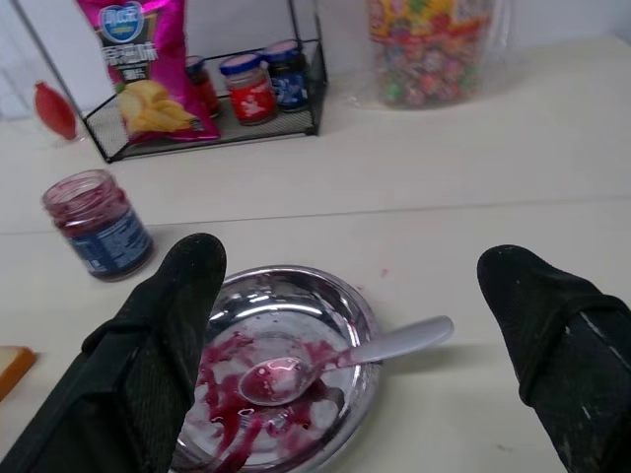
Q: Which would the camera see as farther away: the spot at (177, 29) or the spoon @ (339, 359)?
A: The spot at (177, 29)
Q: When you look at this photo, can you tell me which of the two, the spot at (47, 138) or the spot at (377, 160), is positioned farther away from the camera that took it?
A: The spot at (47, 138)
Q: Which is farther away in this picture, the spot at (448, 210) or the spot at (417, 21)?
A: The spot at (417, 21)
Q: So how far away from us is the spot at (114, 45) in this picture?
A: 455 millimeters
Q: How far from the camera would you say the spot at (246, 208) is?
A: 379 millimeters
